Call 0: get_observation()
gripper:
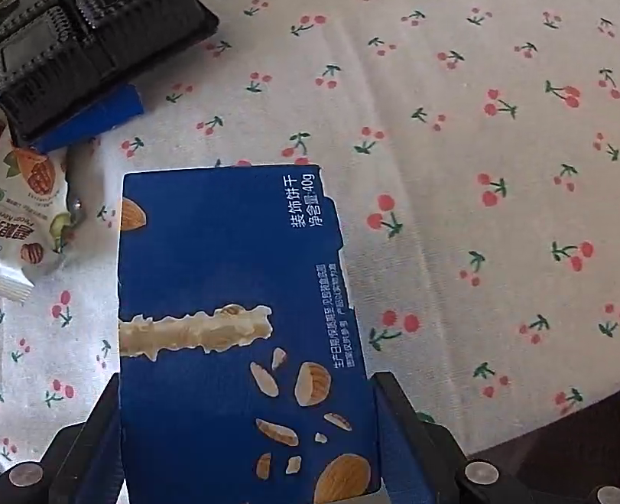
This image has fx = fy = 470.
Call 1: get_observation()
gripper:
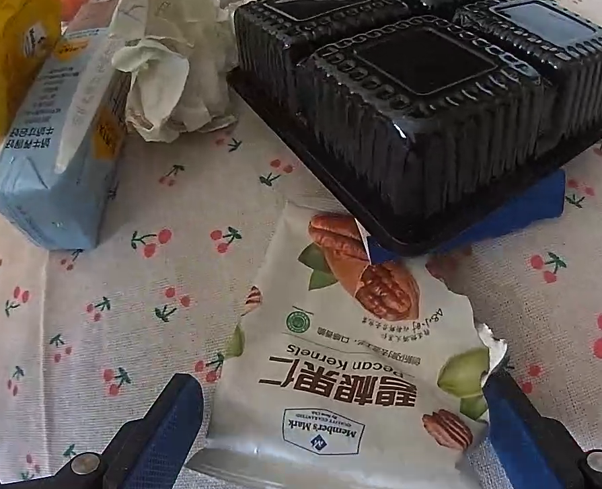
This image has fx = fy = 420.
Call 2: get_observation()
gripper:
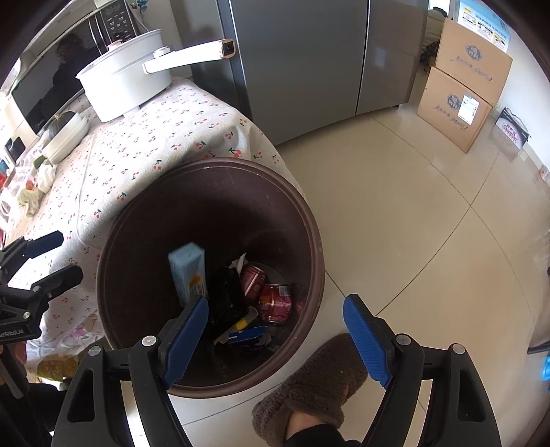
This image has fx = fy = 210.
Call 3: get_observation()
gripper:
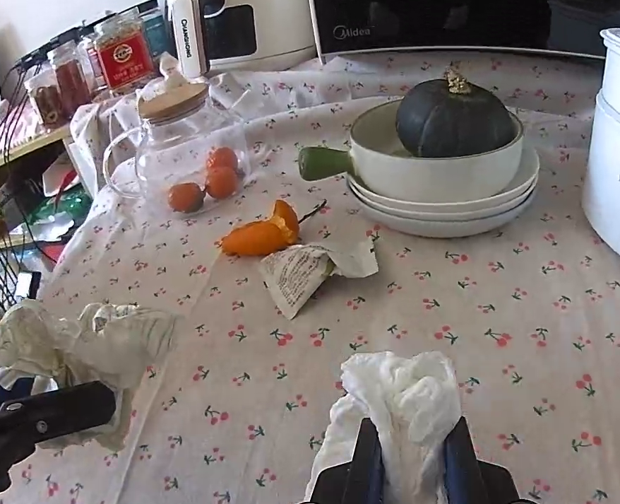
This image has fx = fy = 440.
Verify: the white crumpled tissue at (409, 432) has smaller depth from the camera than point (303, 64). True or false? true
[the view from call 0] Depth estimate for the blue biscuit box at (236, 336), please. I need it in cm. 10.8 centimeters
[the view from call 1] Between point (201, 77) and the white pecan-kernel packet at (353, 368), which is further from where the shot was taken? point (201, 77)
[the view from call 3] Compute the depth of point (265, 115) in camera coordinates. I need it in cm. 54.9 centimeters
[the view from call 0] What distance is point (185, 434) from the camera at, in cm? 9.7 centimeters
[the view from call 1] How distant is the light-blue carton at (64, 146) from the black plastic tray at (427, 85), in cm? 12.3 centimeters
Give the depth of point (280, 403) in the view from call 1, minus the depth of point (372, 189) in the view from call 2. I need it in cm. -44.2 centimeters
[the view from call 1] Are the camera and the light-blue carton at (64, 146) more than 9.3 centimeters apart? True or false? true
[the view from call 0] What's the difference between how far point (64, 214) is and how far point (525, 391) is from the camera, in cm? 5.5 centimeters
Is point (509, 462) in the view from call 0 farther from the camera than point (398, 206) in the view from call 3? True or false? false
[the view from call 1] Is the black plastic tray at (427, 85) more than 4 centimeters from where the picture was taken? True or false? true
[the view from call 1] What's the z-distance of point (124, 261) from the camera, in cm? 15.4 centimeters
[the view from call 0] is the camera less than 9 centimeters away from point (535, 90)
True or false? false
